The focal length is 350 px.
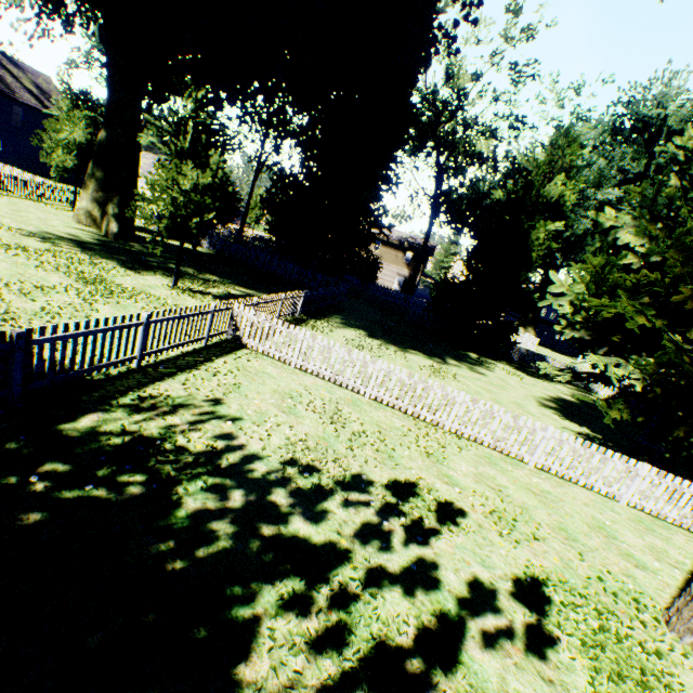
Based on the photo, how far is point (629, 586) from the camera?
20.6ft

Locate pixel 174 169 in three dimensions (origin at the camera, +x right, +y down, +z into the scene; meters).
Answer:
(-5.91, -6.10, 11.94)

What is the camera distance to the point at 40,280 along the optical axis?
10.8 metres

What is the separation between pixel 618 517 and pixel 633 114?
44.0 metres

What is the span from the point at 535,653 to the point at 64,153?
104 ft

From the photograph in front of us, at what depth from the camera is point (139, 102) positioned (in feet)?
66.5

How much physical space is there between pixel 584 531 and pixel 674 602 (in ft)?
6.12

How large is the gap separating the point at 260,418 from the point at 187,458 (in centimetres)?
202

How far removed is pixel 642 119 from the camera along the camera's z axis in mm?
33844

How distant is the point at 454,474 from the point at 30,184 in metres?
32.1

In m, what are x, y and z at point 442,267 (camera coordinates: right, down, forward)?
(20.62, -16.89, 74.56)

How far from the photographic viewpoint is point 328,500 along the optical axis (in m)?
5.91

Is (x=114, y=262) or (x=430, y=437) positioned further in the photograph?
(x=114, y=262)

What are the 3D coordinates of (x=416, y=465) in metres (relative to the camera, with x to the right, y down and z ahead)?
(1.59, 2.71, 7.91)

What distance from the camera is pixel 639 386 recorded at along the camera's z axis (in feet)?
34.3

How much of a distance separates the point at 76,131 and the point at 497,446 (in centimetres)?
2915

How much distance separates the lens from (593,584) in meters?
6.12

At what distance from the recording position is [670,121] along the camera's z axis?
106 feet

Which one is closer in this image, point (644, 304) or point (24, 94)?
point (644, 304)

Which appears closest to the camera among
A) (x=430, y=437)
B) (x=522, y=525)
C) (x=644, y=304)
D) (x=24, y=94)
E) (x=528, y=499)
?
(x=522, y=525)

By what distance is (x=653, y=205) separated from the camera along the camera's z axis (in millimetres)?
10750

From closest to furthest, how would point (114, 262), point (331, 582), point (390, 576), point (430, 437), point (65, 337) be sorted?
1. point (331, 582)
2. point (390, 576)
3. point (65, 337)
4. point (430, 437)
5. point (114, 262)

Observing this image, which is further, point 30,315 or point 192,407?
point 30,315
